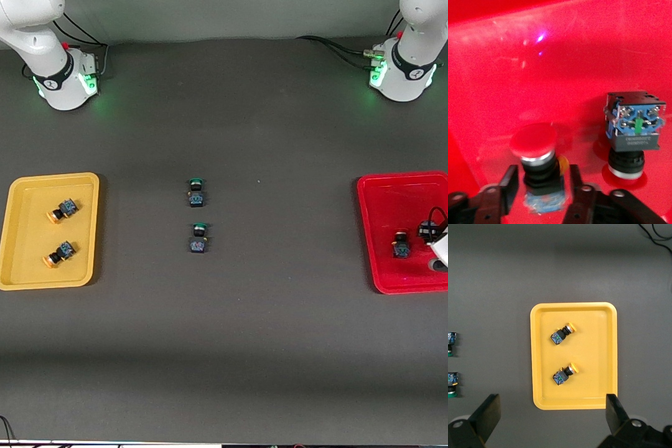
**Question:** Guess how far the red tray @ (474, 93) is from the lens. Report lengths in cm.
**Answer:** 14.5cm

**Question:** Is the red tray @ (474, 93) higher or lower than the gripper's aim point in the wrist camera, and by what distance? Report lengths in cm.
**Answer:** up 8.0cm

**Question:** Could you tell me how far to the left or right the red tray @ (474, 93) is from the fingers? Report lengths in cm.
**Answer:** left 5.5cm

